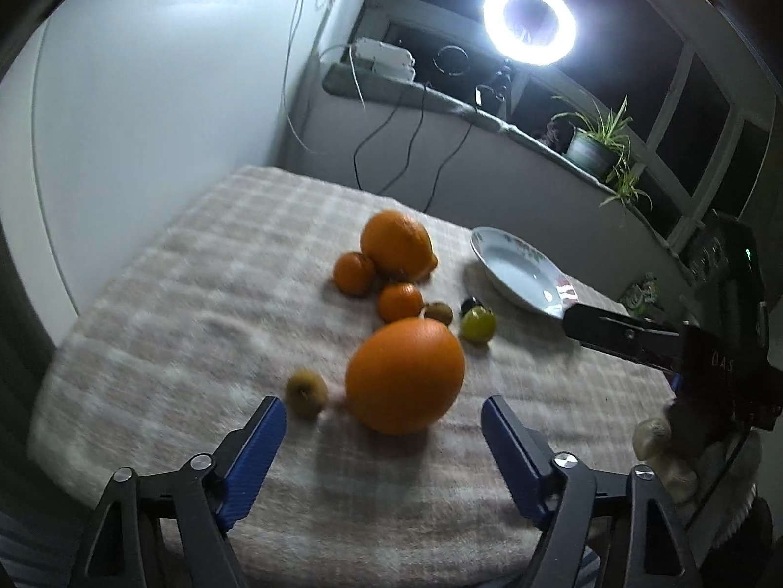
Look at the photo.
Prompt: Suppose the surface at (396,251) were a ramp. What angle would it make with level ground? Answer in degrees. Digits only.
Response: 72

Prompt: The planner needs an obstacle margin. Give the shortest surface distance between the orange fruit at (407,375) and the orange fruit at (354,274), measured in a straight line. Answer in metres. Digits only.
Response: 0.09

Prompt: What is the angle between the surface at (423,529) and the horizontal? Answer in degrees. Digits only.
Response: 0

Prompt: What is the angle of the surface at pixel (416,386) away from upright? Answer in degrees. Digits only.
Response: 45

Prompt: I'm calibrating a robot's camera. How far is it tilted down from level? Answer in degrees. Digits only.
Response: 37

